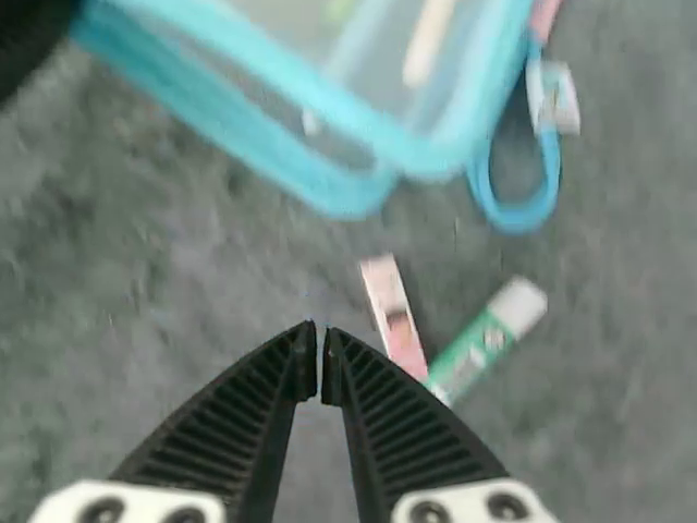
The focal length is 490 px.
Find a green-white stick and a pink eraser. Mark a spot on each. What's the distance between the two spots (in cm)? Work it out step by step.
Green-white stick: at (479, 332), depth ≈ 22.3 cm
Pink eraser: at (389, 316), depth ≈ 21.7 cm
Gap in the image plane ≈ 4.2 cm
Depth gap = 22.3 - 21.7 = 0.6 cm
Straight-line distance = sqrt(gap in the image plane^2 + depth gap^2) = sqrt(4.2^2 + 0.6^2) = 4.2 cm
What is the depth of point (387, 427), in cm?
9.5
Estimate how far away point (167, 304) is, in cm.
21.7
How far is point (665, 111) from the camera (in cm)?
24.3
